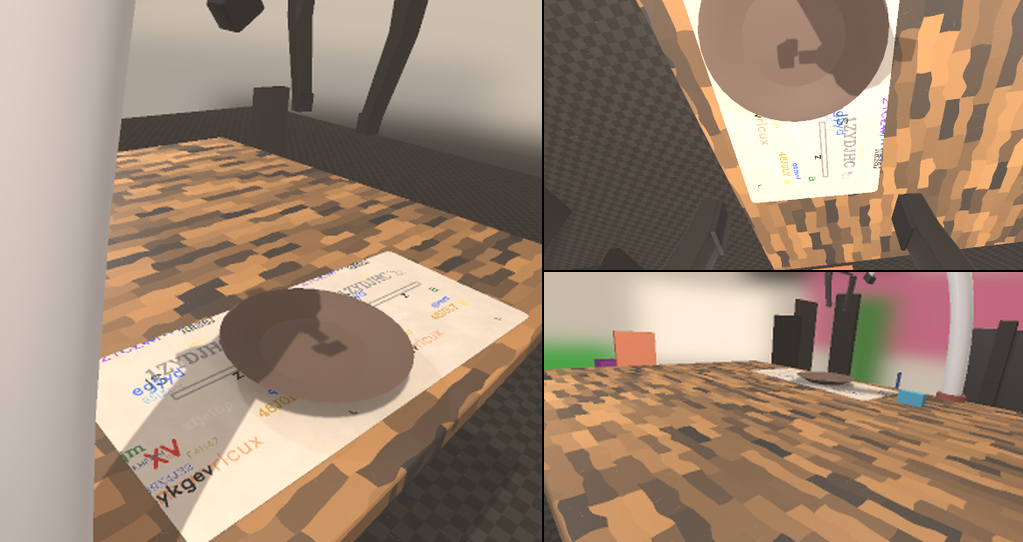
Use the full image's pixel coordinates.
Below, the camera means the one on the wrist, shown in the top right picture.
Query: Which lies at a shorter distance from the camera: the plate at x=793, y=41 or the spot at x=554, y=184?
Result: the plate at x=793, y=41
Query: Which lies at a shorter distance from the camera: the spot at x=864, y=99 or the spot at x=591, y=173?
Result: the spot at x=864, y=99
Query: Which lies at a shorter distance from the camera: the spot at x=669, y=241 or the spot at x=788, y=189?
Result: the spot at x=788, y=189
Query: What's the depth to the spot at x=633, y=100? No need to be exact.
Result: 137 cm
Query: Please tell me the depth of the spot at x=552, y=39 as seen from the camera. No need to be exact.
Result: 119 cm
